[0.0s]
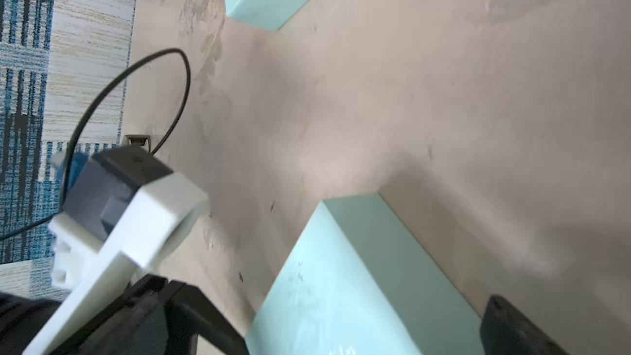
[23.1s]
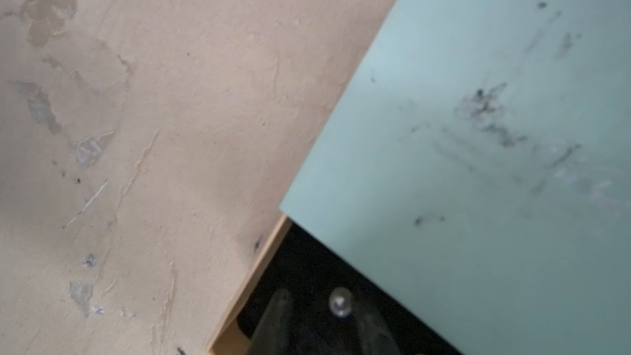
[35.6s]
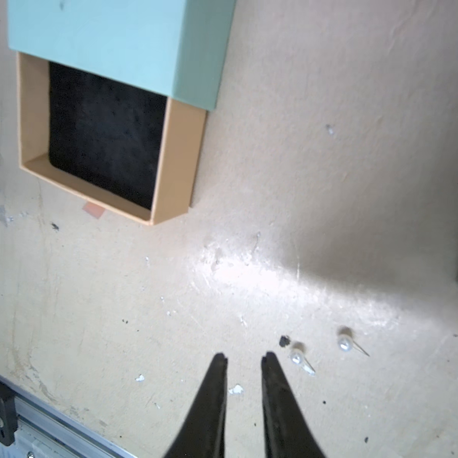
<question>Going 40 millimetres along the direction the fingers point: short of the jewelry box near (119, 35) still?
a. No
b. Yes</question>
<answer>b</answer>
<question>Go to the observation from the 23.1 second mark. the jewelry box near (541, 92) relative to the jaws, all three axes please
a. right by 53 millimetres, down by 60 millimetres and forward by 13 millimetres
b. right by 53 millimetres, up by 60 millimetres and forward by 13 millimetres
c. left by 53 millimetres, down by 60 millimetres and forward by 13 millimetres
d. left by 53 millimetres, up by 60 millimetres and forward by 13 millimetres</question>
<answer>b</answer>
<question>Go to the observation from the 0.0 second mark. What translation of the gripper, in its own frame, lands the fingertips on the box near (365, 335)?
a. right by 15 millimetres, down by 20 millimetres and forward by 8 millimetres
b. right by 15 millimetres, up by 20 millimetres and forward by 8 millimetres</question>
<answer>a</answer>
